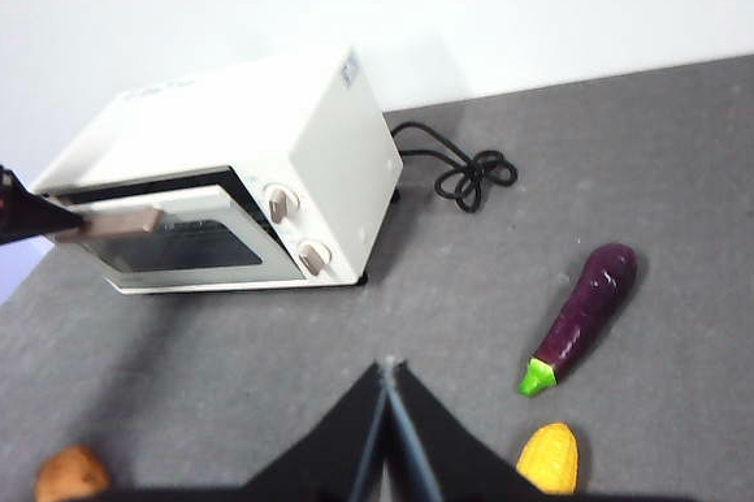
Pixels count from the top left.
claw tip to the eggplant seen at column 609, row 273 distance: 41.9 cm
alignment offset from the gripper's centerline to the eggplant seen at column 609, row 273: 18.8 cm to the right and 12.0 cm down
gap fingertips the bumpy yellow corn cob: 32.3 cm
